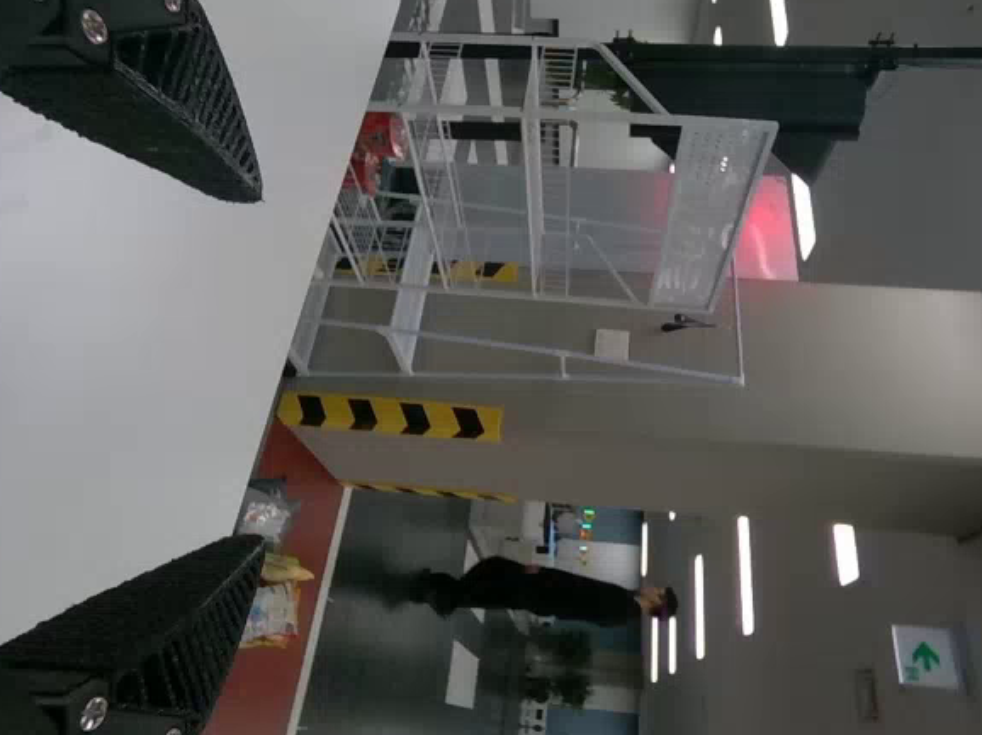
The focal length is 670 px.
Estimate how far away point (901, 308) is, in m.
2.403
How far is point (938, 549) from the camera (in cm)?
297.6
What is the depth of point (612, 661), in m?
9.906
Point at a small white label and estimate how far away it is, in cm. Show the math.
Pixel: (928, 662)
Endpoints: (896, 656), (955, 656)
Size in the image = 955 - 896 = 59 px
Real size ≈ 23.7 cm
Depth = focal length · real size / size in the image = 670 · 23.7 / 59 = 269.1 cm
